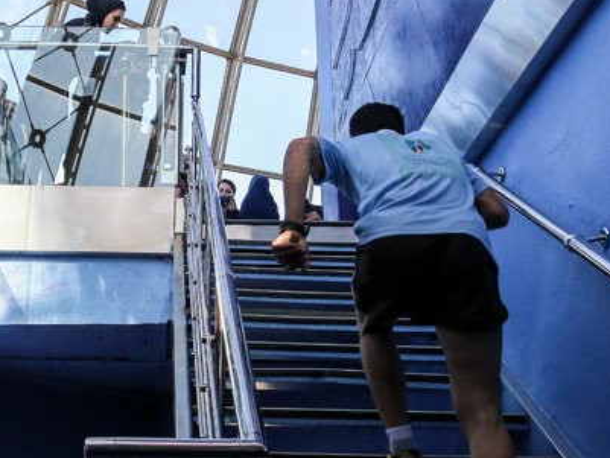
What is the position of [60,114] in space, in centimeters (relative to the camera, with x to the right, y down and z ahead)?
(-163, -76, 631)

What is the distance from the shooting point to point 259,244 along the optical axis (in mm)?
5514

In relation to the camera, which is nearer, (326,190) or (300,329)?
(300,329)

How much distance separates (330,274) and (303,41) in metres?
11.7

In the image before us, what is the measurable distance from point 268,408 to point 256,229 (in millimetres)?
2715

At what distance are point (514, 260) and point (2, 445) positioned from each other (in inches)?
159

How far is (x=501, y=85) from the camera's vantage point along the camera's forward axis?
4.10 m

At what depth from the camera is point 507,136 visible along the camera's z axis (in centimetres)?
423

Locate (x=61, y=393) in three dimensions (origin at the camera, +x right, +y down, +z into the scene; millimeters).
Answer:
(-1779, 1205, 7006)

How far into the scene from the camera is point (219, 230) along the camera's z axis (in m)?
3.28

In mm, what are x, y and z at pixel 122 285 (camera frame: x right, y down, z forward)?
(-1093, 338, 5759)

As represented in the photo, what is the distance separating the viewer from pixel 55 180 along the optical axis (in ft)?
19.9

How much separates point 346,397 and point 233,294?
1.80m

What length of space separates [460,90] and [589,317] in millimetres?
1506

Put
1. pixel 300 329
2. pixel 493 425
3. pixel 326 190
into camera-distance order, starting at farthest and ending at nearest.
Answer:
1. pixel 326 190
2. pixel 300 329
3. pixel 493 425

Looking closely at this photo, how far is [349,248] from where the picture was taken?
5460 mm

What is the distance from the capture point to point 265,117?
657 inches

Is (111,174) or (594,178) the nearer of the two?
(594,178)

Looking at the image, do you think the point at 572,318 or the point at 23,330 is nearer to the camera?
the point at 572,318

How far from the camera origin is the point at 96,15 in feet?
25.1

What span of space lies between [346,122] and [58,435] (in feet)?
10.9

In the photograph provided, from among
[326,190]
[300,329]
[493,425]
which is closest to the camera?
[493,425]

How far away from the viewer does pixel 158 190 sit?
614 cm
